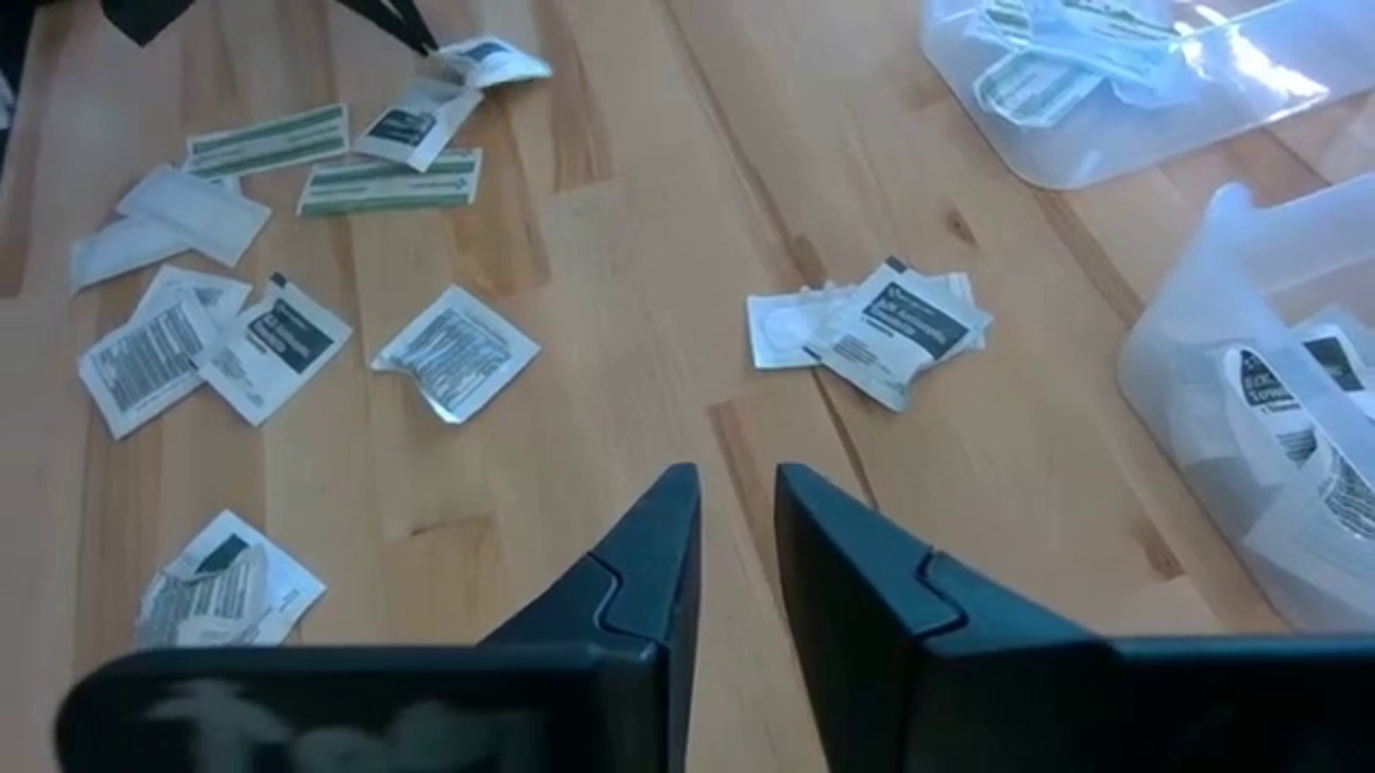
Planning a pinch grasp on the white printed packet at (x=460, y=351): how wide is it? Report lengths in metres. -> 0.04 m.
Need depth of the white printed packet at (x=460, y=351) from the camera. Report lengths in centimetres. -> 29 cm.
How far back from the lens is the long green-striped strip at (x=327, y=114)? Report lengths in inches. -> 14 in.
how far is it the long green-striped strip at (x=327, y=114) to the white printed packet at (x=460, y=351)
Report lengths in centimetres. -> 18 cm.
